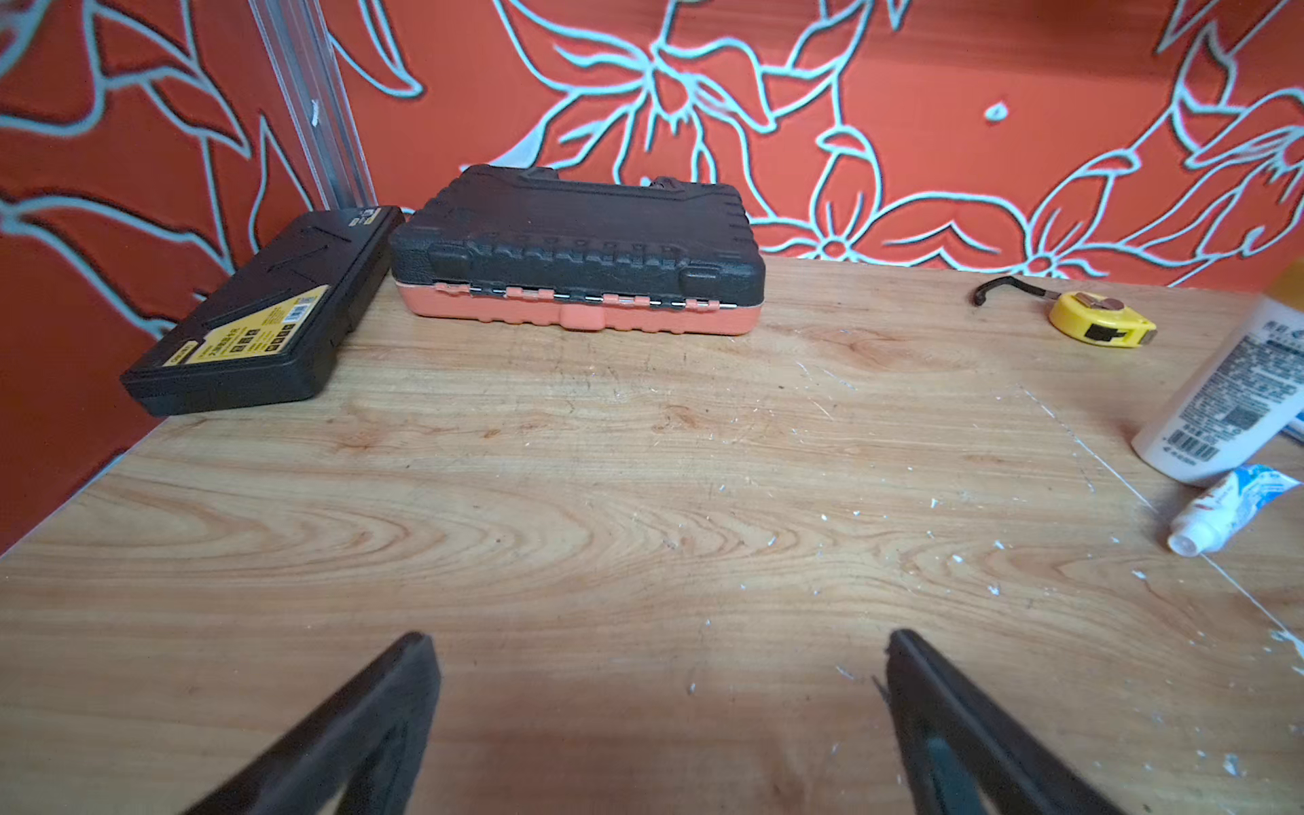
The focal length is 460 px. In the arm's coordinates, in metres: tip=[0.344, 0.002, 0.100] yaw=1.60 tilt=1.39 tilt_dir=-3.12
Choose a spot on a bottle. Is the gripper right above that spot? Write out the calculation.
Bottle: pixel (1192, 422)
Where the gripper would land: (646, 790)
Gap right in the picture ≈ 0.304 m
Gap up in the picture ≈ 0.151 m
Picture right, in the arm's axes = (cos(yaw), sin(yaw)) = (cos(1.60), sin(1.60)) = (-0.029, 1.000)
Picture up, in the arm's axes = (-sin(yaw), cos(yaw)) = (-1.000, -0.029)
Move = gap right · picture right + gap up · picture up = 0.304 · (-0.029, 1.000) + 0.151 · (-1.000, -0.029) = (-0.160, 0.300) m
Target = tip + move = (0.344, 0.002) + (-0.160, 0.300) = (0.184, 0.302) m
Length of the move = √((-0.160)² + 0.300²) = 0.340 m
Lined up (within 0.02 m)? 0.340 ≥ 0.02, so no
